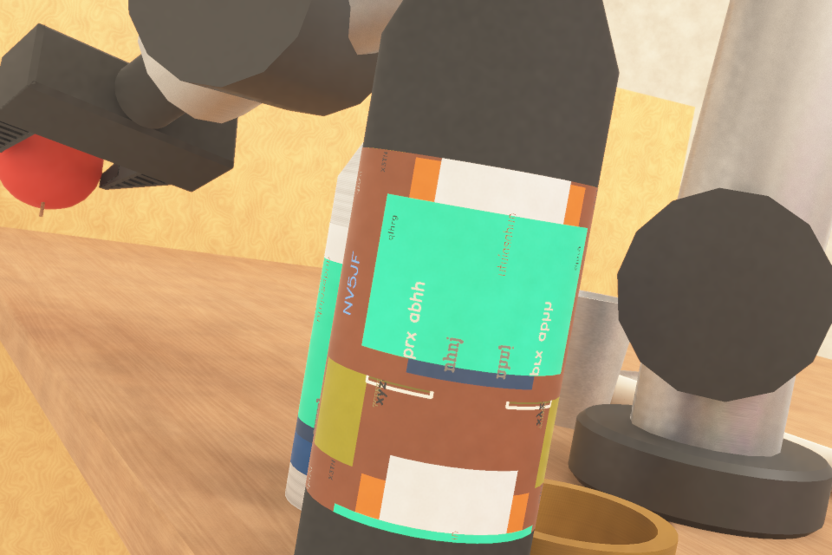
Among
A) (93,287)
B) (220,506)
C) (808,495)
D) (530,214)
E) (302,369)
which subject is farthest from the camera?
(93,287)

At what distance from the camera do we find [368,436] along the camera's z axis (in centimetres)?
32.2

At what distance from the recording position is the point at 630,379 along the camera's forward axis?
830 millimetres

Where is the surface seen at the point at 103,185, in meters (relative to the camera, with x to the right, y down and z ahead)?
(-0.219, -0.065, 0.762)

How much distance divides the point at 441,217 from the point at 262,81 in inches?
9.55

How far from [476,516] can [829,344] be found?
2.917 metres

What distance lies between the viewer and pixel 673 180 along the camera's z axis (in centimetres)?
191.2

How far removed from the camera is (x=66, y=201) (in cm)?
74.2

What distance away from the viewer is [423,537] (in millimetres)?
319

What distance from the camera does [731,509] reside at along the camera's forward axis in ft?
1.734

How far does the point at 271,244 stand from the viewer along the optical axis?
1.587m

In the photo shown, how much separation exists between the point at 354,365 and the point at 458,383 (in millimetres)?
33

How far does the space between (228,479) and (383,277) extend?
0.645 ft

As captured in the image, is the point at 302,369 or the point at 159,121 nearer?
the point at 159,121

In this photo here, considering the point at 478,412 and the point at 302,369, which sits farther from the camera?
the point at 302,369

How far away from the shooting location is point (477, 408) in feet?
1.040

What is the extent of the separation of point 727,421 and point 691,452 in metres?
0.029

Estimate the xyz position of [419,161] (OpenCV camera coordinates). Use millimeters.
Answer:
(1, -33, 315)

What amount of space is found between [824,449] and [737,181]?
21.9 cm

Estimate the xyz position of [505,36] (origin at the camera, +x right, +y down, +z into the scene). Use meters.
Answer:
(0.025, -0.068, 0.307)

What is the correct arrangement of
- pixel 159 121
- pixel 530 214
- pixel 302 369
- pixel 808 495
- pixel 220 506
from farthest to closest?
pixel 302 369 → pixel 159 121 → pixel 808 495 → pixel 220 506 → pixel 530 214

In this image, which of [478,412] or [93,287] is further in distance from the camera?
[93,287]

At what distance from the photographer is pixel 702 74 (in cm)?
319.9
